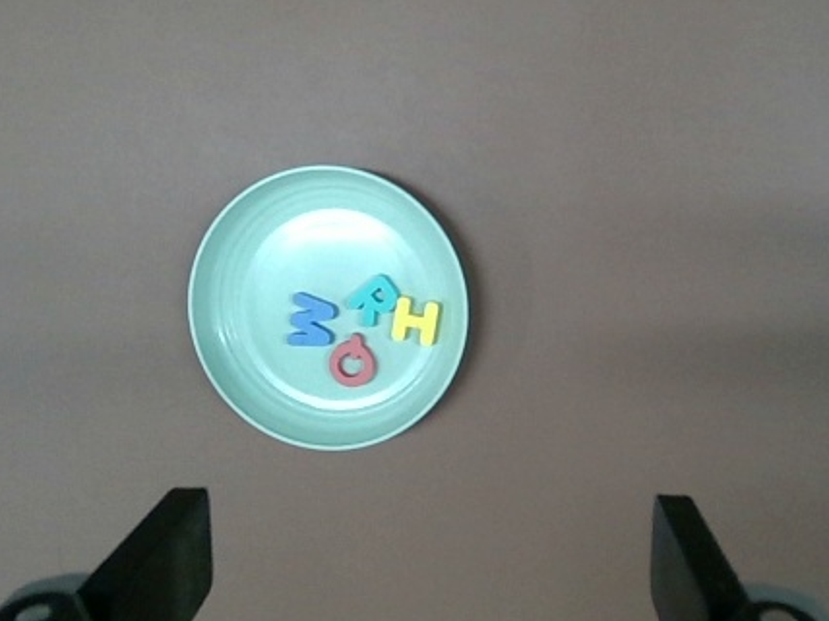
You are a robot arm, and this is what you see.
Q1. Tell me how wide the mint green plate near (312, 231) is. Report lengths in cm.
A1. approx. 19.9 cm

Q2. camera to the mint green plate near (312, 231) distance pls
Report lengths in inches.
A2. approx. 21.2 in

